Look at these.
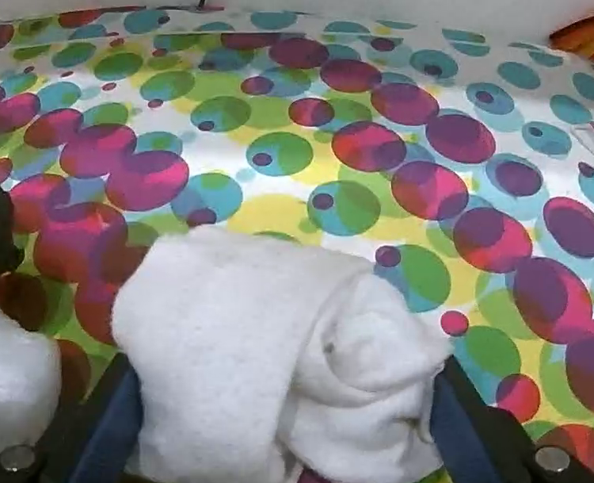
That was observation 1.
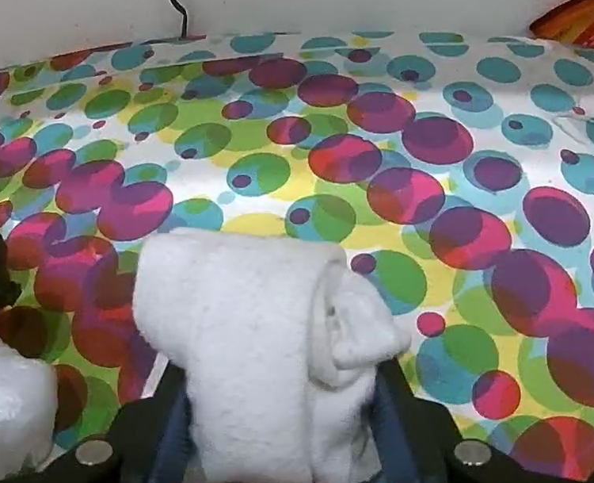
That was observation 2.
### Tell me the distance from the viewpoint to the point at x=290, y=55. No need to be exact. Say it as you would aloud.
twenty-four centimetres

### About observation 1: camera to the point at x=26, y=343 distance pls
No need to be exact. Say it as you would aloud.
eleven centimetres

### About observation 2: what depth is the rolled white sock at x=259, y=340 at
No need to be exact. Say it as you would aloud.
nine centimetres

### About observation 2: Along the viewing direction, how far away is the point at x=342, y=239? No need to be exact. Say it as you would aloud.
sixteen centimetres

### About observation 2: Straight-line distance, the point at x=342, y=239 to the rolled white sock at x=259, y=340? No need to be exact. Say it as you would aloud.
eight centimetres

